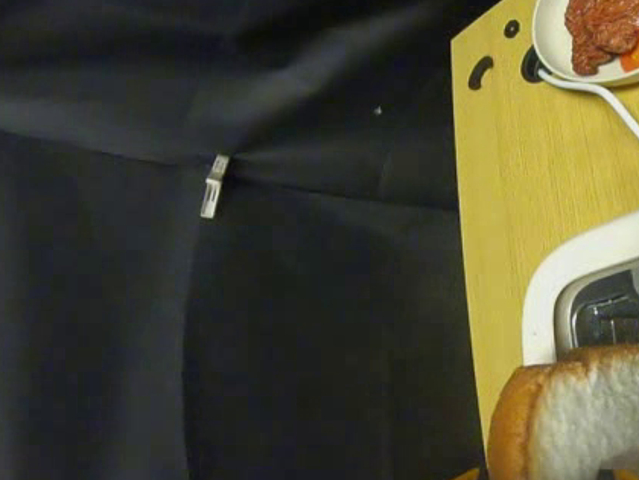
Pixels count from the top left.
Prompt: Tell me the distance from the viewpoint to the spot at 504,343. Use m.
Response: It's 0.432 m away.

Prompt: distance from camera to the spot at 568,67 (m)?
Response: That's 0.373 m.

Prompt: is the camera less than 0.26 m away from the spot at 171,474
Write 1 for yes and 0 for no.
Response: 0

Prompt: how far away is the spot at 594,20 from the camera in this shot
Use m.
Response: 0.340 m or so.

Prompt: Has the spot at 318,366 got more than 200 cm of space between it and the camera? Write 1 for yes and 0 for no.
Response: 0

